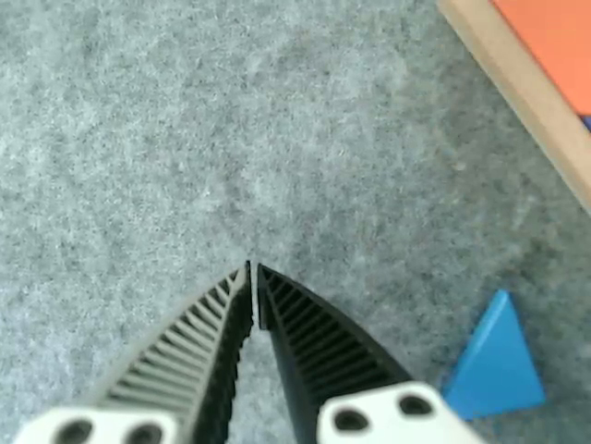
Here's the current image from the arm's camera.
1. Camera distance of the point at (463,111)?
Around 14.2 centimeters.
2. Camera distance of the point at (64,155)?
Around 17.5 centimeters.
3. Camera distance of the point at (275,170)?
Around 15.6 centimeters.
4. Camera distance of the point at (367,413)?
Around 7.2 centimeters.
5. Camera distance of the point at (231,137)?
Around 16.0 centimeters.
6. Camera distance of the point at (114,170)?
Around 17.0 centimeters.
